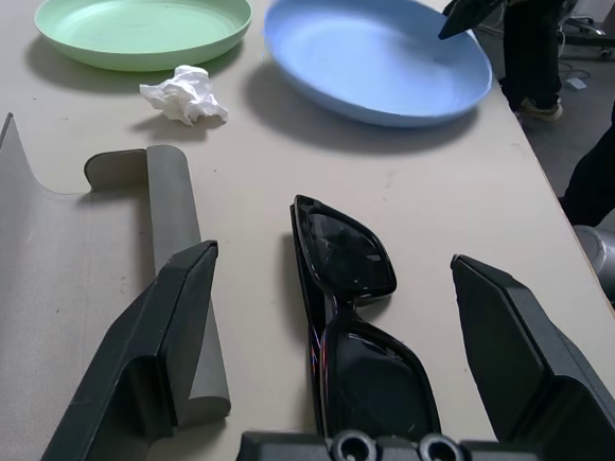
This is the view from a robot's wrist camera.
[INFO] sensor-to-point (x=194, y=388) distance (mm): 145
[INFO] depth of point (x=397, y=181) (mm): 278
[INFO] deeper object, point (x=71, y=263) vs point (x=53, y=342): point (x=71, y=263)
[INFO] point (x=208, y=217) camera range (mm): 241
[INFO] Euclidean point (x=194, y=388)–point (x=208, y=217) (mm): 117
